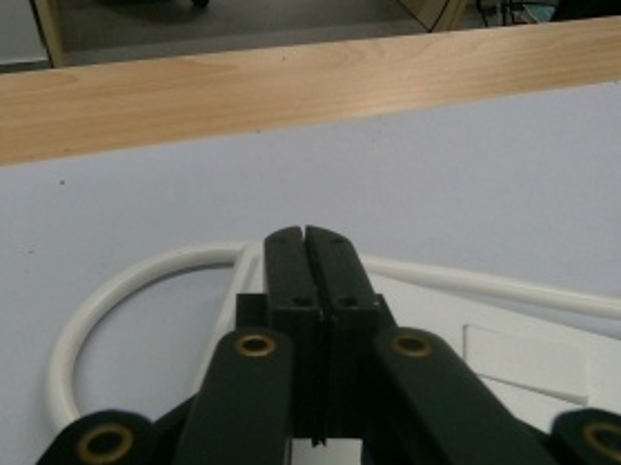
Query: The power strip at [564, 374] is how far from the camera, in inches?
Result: 4.9 inches
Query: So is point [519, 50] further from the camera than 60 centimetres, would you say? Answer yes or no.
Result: no
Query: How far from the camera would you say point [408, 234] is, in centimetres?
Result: 18.3 centimetres
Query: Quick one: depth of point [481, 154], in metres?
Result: 0.221 metres
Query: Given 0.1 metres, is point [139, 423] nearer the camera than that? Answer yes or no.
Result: yes
